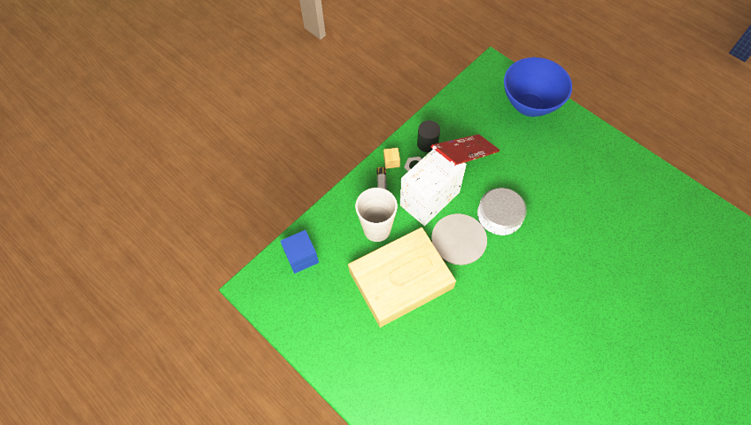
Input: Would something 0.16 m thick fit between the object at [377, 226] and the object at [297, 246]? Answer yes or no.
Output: No.
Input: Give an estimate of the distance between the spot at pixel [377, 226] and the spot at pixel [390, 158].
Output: 0.18 m.
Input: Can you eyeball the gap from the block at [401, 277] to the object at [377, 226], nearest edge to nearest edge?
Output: 0.02 m.
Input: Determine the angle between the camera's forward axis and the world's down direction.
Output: 27 deg.
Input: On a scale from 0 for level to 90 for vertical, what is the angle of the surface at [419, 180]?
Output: 0 deg.
